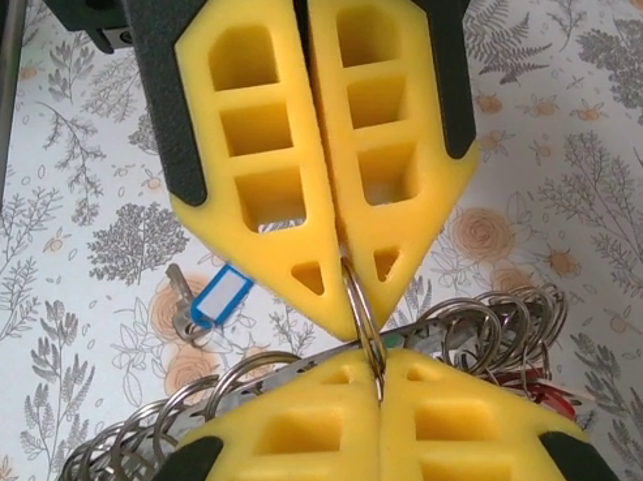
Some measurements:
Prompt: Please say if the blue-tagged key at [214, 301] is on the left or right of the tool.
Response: left

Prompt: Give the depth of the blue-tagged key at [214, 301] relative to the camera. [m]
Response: 0.307 metres

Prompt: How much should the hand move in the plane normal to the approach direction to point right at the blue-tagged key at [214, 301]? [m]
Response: left by 0.096 metres and down by 0.124 metres

